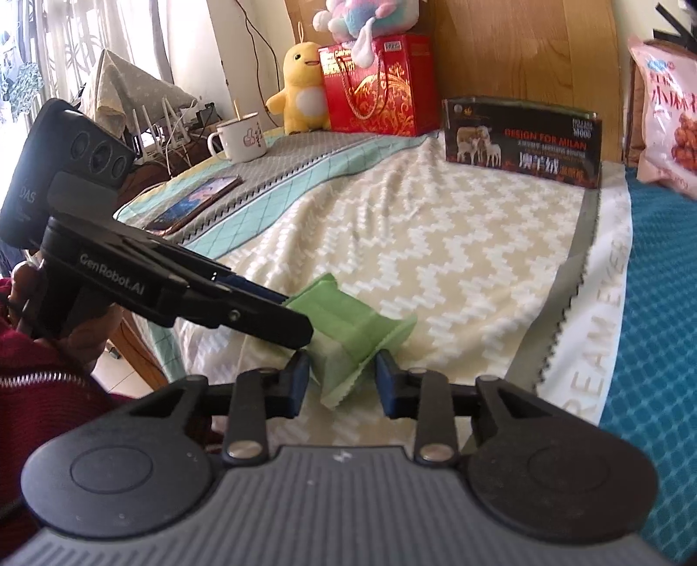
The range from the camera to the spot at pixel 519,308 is 0.165 m.
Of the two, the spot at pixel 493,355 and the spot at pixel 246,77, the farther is the spot at pixel 246,77.
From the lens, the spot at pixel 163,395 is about 0.075 m away.
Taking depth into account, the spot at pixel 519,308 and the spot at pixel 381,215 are 0.160 m apart.
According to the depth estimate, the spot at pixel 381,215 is 0.291 m from the camera.
